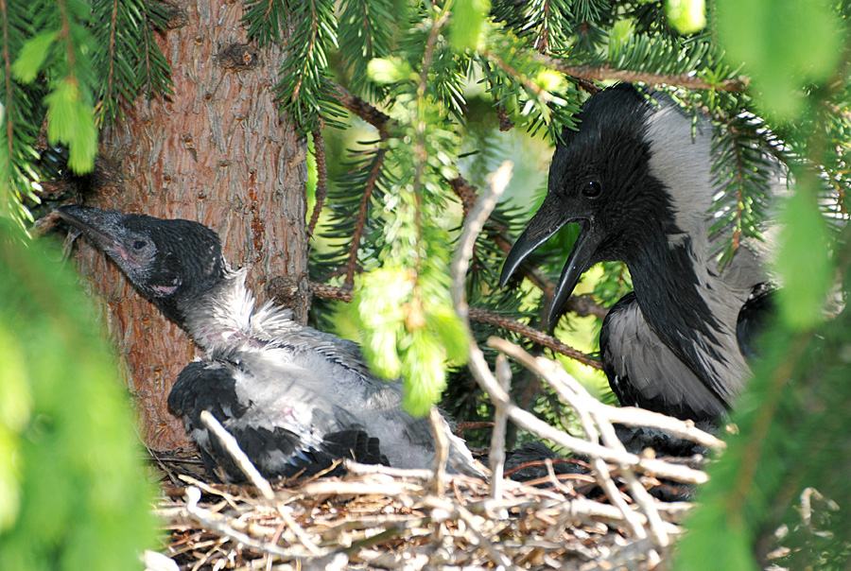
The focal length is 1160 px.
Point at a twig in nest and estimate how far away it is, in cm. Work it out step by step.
Position in the image: (607, 409)
Opposite edges: (488, 343), (719, 449)
Span in the image = sqrt((719 - 488)^2 + (449 - 343)^2) = 254 px
Physical span: about 13.9 cm
Depth = focal length * physical span / span in the image = 1160 * 13.9 / 254 = 63.5 cm
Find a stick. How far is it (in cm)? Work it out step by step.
Position in the image: (237, 455)
Opposite edges: (201, 410), (273, 499)
Span in the image = sqrt((273 - 201)^2 + (499 - 410)^2) = 114 px
Physical span: about 6.8 cm
Depth = focal length * physical span / span in the image = 1160 * 6.8 / 114 = 69.2 cm
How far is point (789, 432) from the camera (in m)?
0.561
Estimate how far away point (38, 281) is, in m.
0.577
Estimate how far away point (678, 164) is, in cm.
91.2
